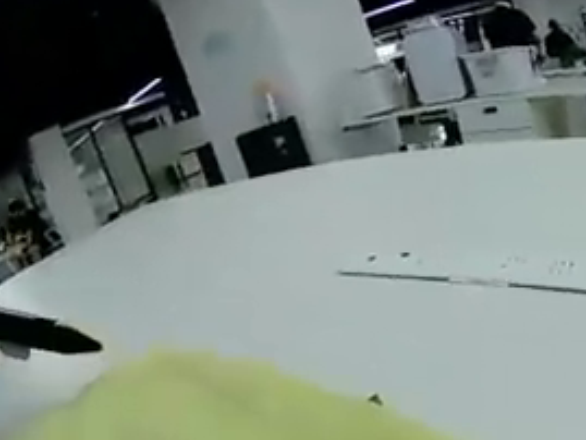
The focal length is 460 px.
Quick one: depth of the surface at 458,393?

Approximately 227 millimetres.

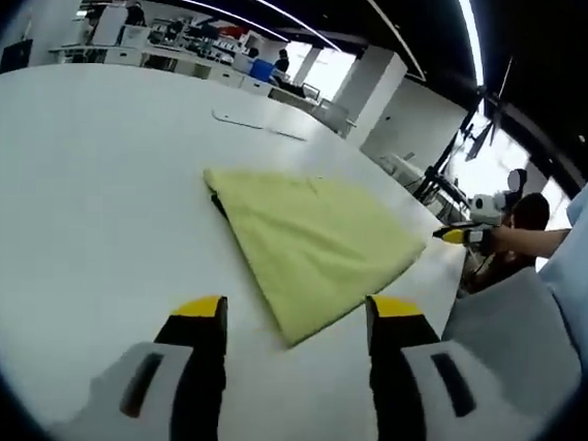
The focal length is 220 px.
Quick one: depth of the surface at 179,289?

Approximately 139 millimetres.

